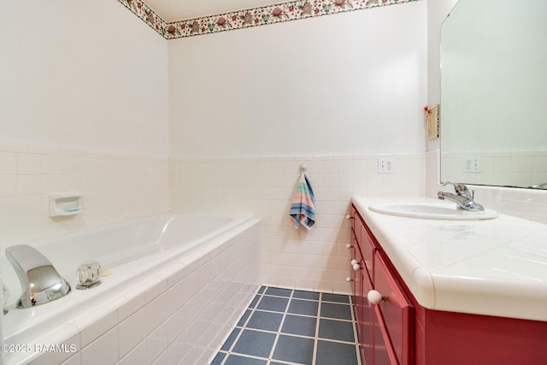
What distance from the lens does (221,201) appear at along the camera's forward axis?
7.06 feet

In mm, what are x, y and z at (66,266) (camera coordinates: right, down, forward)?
(-1115, 451, 1269)

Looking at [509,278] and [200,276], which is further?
[200,276]

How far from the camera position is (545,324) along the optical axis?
338 millimetres

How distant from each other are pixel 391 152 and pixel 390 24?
0.99 m

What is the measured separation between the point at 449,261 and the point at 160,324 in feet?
2.97

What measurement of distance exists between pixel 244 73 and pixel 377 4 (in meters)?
1.17

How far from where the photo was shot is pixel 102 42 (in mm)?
1633

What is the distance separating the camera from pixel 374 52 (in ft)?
6.09

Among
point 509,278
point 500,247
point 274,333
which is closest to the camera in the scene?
point 509,278

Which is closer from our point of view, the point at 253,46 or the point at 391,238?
the point at 391,238

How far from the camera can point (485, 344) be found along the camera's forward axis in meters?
0.36

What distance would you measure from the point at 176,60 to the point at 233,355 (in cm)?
241

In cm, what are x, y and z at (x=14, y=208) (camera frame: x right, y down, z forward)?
(-128, 13, 117)

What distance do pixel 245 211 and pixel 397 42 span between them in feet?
5.99

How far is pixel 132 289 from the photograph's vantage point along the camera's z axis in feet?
2.53

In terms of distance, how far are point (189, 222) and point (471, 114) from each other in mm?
2071

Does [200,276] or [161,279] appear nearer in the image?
[161,279]

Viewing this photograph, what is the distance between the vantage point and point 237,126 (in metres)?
2.11

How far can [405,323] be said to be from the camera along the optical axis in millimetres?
439

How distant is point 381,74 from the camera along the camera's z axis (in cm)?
184

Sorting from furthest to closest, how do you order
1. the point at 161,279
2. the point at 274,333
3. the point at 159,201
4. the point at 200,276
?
the point at 159,201 > the point at 274,333 > the point at 200,276 > the point at 161,279

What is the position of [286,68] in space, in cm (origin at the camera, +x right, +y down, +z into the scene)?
(11, -97, 201)
